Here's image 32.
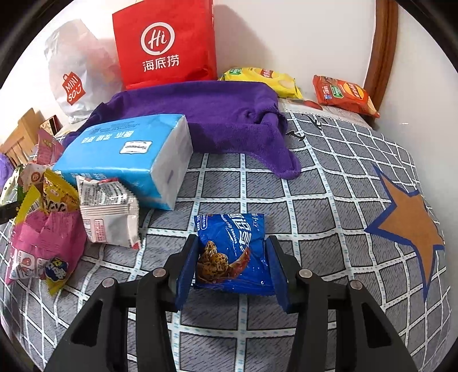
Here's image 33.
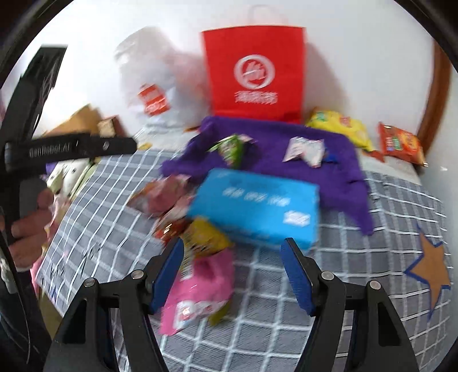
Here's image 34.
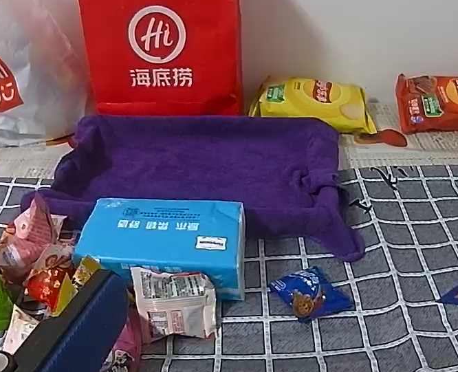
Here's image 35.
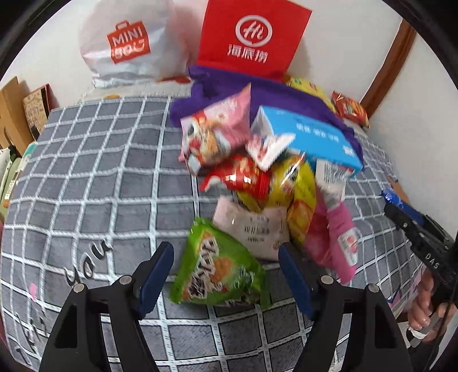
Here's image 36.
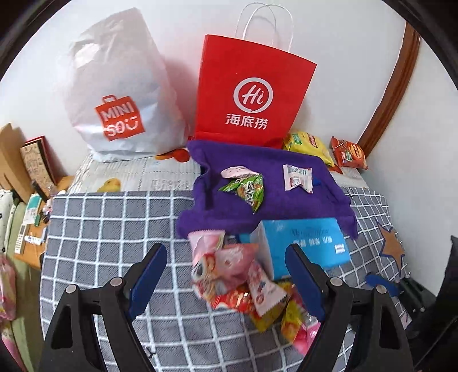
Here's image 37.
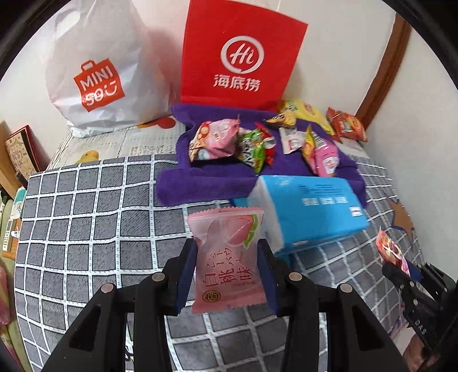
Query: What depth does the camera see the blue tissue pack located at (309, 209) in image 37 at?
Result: 17.6 centimetres
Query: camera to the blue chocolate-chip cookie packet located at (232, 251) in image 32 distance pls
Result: 10.7 centimetres
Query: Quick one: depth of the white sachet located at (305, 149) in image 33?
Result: 31.7 centimetres
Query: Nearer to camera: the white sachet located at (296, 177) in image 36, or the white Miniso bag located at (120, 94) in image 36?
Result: the white Miniso bag
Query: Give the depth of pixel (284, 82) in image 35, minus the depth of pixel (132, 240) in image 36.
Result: 15.5 centimetres
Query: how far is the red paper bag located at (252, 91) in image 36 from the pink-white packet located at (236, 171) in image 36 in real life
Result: 17.2 centimetres
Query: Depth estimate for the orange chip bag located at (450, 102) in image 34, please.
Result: 60.9 centimetres
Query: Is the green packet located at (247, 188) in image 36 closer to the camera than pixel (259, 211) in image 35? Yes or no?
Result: no
